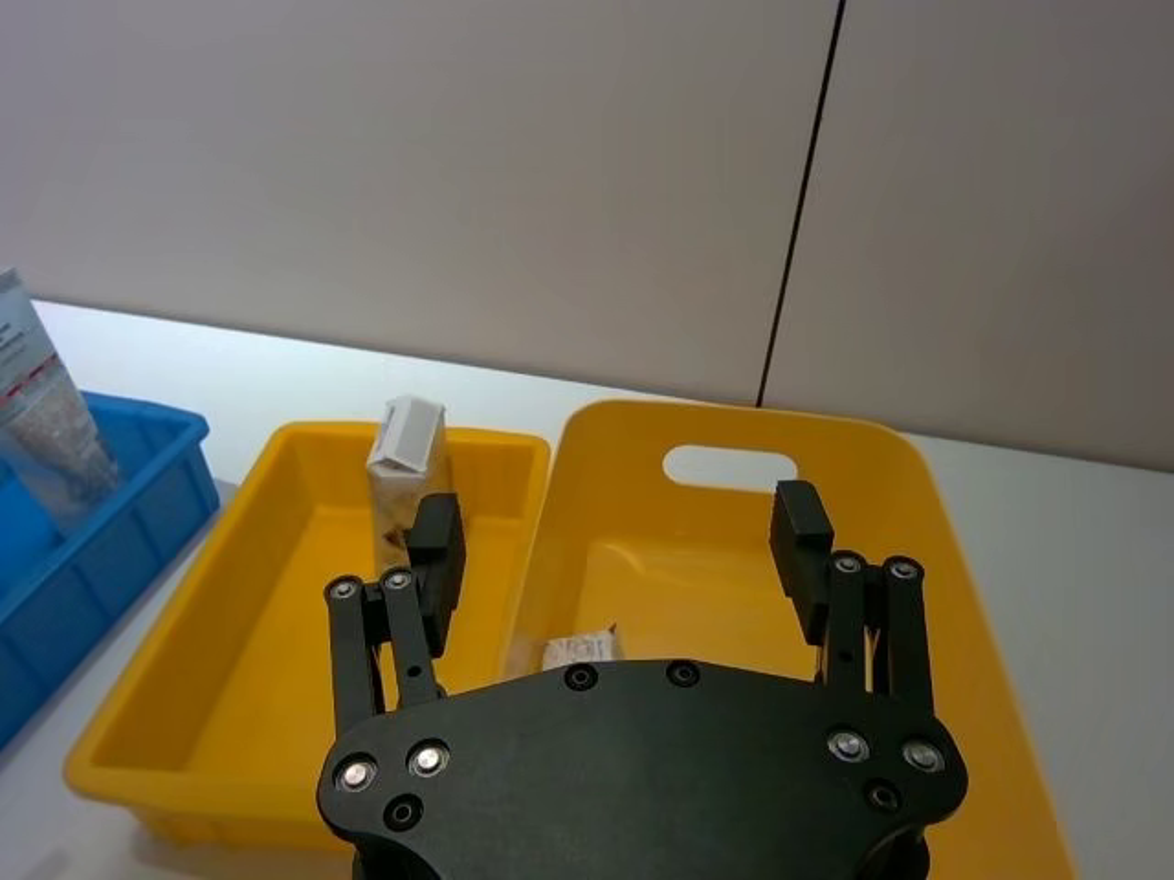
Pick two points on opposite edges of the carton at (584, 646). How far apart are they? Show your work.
Actual size ≈ 3.6 cm
Edges: (543, 653), (616, 642)
Apparent size = sqrt((616 - 543)^2 + (653 - 642)^2) = 74 px
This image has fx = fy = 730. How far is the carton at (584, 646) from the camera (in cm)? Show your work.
Depth = focal length * actual size / apparent size = 730 * 3.6 / 74 = 35.5 cm
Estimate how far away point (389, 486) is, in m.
0.398
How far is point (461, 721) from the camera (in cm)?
11.3
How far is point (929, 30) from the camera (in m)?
0.434
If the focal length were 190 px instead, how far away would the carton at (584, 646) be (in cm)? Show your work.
Depth = focal length * actual size / apparent size = 190 * 3.6 / 74 = 9.2 cm
